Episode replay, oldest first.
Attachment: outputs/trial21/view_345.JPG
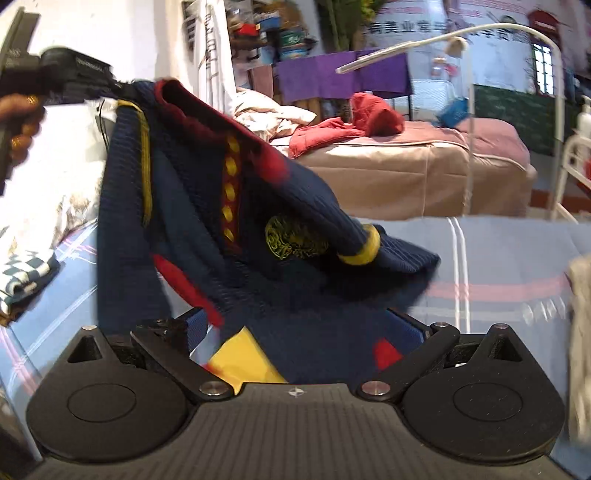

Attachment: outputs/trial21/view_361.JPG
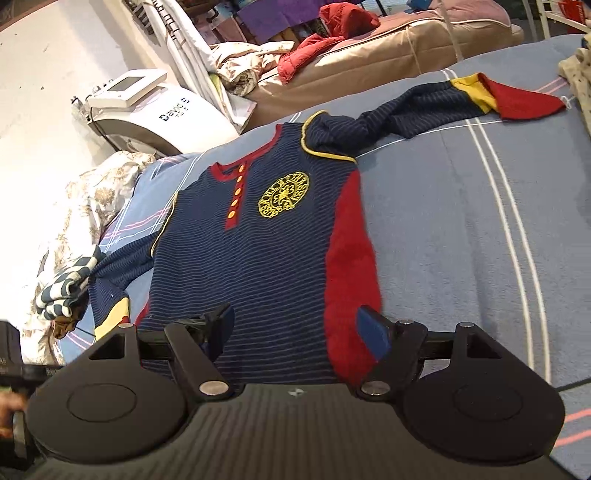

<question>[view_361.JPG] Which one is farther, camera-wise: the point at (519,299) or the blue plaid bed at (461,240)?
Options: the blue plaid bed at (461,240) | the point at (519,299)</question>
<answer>the blue plaid bed at (461,240)</answer>
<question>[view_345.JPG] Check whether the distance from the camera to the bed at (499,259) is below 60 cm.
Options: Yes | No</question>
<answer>Yes</answer>
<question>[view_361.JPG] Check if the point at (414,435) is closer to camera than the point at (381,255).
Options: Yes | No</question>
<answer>Yes</answer>
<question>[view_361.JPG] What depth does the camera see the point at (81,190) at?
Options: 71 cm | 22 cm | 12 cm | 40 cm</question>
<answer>71 cm</answer>
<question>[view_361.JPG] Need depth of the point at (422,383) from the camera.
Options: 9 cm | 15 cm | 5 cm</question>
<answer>5 cm</answer>
